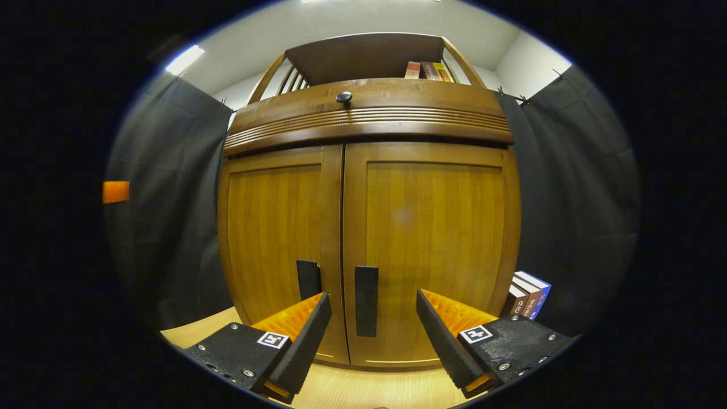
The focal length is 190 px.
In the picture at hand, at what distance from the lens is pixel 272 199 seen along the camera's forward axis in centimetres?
29.7

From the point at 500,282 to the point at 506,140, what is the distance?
0.915ft

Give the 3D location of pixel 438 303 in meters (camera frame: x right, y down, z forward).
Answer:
(0.056, 0.082, 0.114)

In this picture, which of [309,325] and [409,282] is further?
[409,282]

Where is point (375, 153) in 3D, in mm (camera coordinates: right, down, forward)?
(16, -97, 268)

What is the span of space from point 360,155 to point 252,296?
15.93 inches

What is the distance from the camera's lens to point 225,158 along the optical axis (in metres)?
0.309

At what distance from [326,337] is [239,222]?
32.8 centimetres

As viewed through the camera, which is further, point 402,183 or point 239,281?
point 239,281

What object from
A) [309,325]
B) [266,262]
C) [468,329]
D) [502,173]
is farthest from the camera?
[266,262]

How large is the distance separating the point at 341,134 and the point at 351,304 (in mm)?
322

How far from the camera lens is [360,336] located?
23.5 centimetres

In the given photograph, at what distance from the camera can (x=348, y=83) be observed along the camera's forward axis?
280mm

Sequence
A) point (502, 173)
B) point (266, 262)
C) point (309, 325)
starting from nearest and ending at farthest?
point (309, 325), point (502, 173), point (266, 262)

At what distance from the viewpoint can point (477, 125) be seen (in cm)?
23.5

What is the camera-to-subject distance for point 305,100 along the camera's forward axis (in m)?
0.286

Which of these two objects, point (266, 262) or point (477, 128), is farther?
point (266, 262)

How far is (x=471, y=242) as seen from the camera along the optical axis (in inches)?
9.48

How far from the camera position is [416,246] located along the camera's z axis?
0.258 m

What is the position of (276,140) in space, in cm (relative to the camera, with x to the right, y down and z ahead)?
(-16.3, -14.3, 28.3)

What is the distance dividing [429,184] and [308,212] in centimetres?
19.8

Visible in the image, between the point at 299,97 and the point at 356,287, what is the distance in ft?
1.348

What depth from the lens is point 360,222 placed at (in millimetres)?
274
